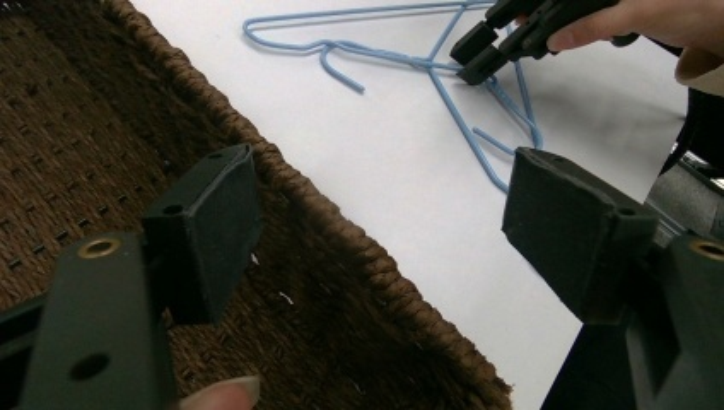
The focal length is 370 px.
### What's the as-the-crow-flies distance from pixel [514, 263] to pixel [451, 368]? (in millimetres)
It comes to 181 millimetres.

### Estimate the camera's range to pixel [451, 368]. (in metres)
0.096 metres.

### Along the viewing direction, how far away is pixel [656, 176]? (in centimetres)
The camera is 33.8 centimetres from pixel [656, 176].

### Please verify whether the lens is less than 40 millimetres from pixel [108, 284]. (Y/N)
N

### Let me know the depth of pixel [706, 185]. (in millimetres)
1350 millimetres from the camera.

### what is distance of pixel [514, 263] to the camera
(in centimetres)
It's roughly 25.6 centimetres from the lens.

